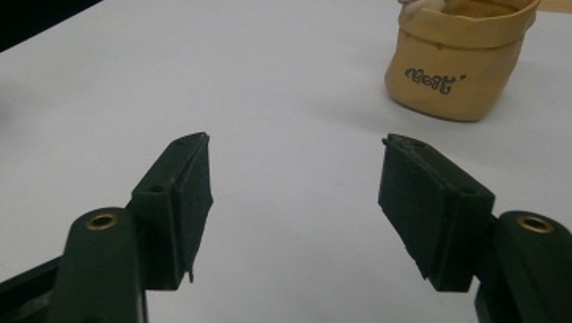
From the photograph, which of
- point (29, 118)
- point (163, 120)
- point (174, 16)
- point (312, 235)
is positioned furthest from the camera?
point (174, 16)

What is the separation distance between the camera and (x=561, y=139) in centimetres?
22.7

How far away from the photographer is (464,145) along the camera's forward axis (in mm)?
235

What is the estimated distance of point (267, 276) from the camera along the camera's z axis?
7.46 inches

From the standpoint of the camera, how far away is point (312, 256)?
194mm

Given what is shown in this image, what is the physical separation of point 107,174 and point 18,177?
0.086 metres

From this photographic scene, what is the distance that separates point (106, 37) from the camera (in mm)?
459

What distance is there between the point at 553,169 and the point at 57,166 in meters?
0.361

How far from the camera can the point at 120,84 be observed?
1.188ft

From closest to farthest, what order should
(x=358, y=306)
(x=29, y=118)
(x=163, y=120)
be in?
(x=358, y=306) → (x=163, y=120) → (x=29, y=118)

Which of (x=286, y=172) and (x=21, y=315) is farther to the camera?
(x=286, y=172)

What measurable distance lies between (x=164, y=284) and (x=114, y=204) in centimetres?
19.1

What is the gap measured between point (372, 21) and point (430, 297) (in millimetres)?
305

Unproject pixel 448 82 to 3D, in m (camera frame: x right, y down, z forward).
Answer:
(0.106, -0.052, 0.227)

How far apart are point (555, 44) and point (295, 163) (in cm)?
25.2

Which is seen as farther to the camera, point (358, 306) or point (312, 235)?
point (312, 235)

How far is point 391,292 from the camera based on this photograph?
6.89 inches

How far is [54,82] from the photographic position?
38.7 cm

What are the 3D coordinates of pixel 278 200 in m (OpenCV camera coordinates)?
(-0.005, 0.026, 0.224)

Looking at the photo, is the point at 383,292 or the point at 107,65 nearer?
the point at 383,292

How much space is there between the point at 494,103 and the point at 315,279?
0.560ft

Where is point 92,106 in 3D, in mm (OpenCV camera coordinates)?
(-199, -57, 339)

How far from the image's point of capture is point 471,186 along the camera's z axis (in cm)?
7.2
